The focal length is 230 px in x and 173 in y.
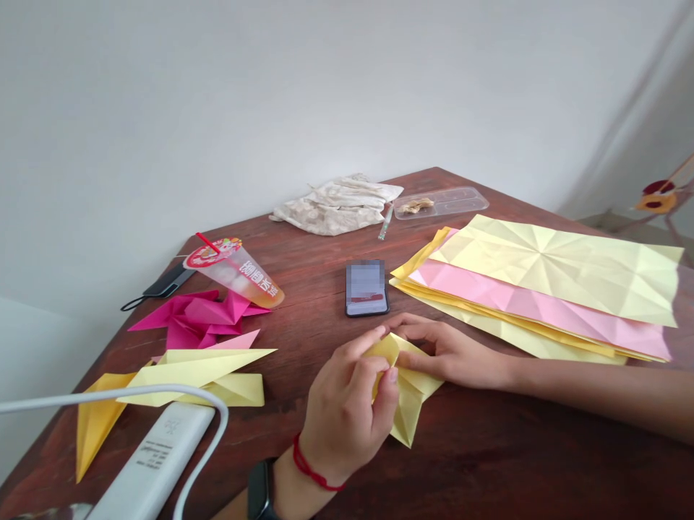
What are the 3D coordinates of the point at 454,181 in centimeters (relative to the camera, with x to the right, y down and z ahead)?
(33.1, -32.2, 68.2)

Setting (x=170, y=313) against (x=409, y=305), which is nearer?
(x=409, y=305)

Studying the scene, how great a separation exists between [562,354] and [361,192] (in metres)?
0.607

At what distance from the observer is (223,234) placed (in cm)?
79.1

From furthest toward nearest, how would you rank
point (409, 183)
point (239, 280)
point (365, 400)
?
point (409, 183)
point (239, 280)
point (365, 400)

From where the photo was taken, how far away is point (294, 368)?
330mm

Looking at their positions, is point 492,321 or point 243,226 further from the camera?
point 243,226

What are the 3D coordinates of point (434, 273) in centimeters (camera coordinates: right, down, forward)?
(15.0, 3.0, 38.1)

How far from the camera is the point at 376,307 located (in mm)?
361

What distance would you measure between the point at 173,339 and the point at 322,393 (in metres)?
0.350

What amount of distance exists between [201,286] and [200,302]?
174 mm

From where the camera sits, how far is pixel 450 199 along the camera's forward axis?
1.933 feet

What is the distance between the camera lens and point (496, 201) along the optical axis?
21.18 inches

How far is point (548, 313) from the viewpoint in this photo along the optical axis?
0.285 meters

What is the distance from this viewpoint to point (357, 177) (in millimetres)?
774

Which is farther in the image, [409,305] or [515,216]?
[515,216]

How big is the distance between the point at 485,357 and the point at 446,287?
0.151 metres

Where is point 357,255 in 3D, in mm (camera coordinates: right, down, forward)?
(24, -13, 499)

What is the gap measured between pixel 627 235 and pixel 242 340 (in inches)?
67.13

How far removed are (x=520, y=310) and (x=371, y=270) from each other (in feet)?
0.769

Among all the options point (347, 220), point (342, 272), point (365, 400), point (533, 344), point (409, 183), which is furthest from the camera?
point (409, 183)

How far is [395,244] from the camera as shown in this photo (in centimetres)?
49.5

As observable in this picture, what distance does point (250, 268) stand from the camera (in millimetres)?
363
